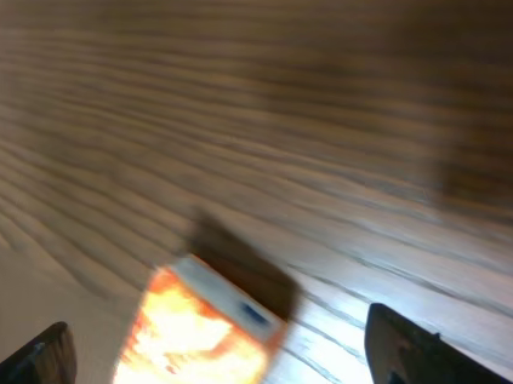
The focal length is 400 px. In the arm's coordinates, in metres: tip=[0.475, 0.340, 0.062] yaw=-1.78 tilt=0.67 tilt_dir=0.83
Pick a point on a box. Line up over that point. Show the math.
Box: at (205, 337)
Spot straight below the gripper: (305, 279)
Gap right in the image ≈ -0.026 m
Gap up in the image ≈ -0.020 m
Image right, in the arm's axes = (cos(yaw), sin(yaw)) = (cos(-1.78), sin(-1.78)) = (-0.208, -0.978)
Image up, in the arm's axes = (-sin(yaw), cos(yaw)) = (0.978, -0.208)
Move = gap right * image right + gap up * image up = -0.026 * (-0.208, -0.978) + (-0.020) * (0.978, -0.208) = (-0.014, 0.030) m
Goal = tip + move = (0.475, 0.340) + (-0.014, 0.030) = (0.461, 0.370) m
Length of the move = sqrt((-0.014)^2 + 0.030^2) = 0.033 m
Lined up before the move (within 0.02 m)? 0.033 >= 0.02, so no
